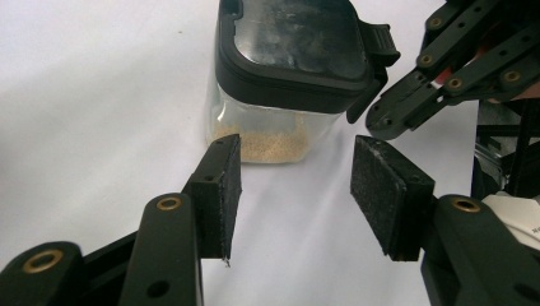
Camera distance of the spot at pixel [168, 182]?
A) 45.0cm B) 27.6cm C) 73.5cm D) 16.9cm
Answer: D
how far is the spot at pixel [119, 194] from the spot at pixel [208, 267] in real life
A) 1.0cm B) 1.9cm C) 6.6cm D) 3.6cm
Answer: C
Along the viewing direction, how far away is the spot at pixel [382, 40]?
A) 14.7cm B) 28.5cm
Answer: A
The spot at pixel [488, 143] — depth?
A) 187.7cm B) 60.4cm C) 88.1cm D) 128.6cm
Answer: D
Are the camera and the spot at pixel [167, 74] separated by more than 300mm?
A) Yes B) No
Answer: B
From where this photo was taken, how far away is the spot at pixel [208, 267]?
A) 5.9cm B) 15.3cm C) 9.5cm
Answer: B
